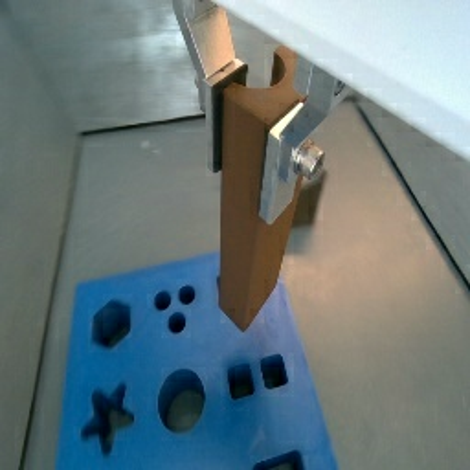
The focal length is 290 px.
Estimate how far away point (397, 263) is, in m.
0.392
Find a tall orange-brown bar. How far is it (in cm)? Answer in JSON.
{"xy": [252, 250], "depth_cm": 16.9}
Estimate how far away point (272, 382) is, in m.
0.301
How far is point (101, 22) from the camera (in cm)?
46.9
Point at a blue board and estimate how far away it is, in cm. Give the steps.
Pixel: (145, 338)
Edges: (68, 361), (305, 361)
Apparent span = 305 − 68 = 237 px
True span ≈ 23.0 cm
Distance from the camera = focal length × true span ÷ apparent span = 290 × 23.0 ÷ 237 = 28.1 cm
